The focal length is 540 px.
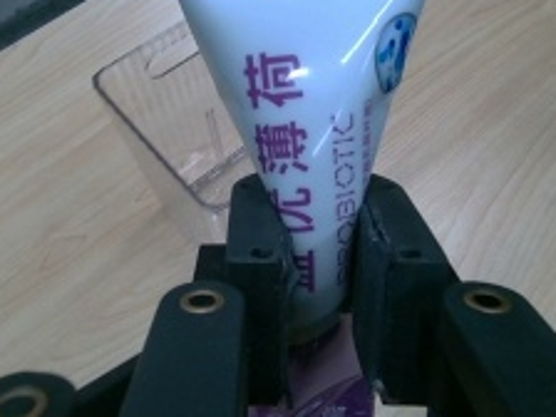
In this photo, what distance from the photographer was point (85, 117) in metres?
0.376

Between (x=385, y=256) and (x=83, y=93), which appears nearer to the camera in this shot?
(x=385, y=256)

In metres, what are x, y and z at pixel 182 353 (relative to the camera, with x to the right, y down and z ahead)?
(-0.011, 0.017, 0.062)

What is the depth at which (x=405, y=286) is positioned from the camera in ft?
0.255

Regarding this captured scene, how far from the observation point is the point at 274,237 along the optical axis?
0.082 m

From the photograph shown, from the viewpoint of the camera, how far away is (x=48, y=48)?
1.351 feet

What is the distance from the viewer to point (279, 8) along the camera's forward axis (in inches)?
2.83

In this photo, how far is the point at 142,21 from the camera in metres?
0.424

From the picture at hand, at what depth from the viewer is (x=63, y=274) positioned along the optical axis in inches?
12.47

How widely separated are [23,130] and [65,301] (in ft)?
0.453

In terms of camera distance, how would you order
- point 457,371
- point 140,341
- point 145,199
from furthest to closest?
point 145,199, point 140,341, point 457,371

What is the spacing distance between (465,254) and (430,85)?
0.130 m

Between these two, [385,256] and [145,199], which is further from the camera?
[145,199]

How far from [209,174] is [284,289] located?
0.275 m

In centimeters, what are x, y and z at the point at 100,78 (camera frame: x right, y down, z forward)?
(-8.0, -5.9, 23.8)

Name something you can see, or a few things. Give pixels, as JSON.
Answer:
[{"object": "clear plastic box", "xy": [174, 122]}]

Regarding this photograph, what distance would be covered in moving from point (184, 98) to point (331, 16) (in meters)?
0.227

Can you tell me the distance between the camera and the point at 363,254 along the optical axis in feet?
0.293
